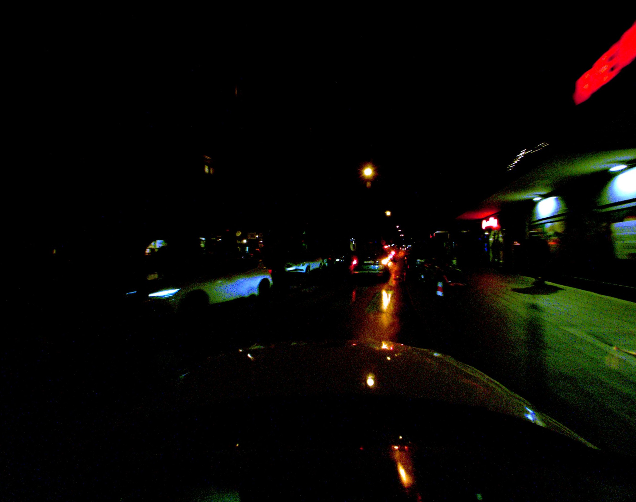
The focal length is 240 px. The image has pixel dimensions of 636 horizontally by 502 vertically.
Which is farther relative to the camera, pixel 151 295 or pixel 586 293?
pixel 586 293

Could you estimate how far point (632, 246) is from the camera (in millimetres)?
5758

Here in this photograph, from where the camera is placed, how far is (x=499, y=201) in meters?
11.5

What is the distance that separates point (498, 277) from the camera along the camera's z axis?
1056cm

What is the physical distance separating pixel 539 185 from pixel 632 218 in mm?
3096

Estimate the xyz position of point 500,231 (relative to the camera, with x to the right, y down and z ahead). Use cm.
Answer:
(1174, -121, 1569)

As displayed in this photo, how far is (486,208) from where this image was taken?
13.7 meters

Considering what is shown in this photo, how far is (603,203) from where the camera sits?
6.60 metres

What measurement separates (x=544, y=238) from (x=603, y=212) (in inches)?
69.7

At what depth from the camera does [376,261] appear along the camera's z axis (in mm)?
12152

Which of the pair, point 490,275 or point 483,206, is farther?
point 483,206

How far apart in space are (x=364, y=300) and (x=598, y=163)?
7.12 meters

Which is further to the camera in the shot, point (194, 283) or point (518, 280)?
point (518, 280)

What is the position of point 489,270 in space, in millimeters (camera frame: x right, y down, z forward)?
(8981, 1133, 12779)

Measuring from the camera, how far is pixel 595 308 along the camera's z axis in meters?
5.07

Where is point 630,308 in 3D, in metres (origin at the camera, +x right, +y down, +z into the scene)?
(6.38, 1.21, 4.92)

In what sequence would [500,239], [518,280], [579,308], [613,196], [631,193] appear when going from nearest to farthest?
[579,308] < [631,193] < [613,196] < [518,280] < [500,239]

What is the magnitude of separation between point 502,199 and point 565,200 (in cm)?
283

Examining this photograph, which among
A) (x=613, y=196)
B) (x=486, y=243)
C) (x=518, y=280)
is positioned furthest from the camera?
(x=486, y=243)

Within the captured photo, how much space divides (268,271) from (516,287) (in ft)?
27.7

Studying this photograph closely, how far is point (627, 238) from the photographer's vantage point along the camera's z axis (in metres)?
5.87

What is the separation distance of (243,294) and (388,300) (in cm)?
443

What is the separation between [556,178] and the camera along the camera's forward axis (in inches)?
301
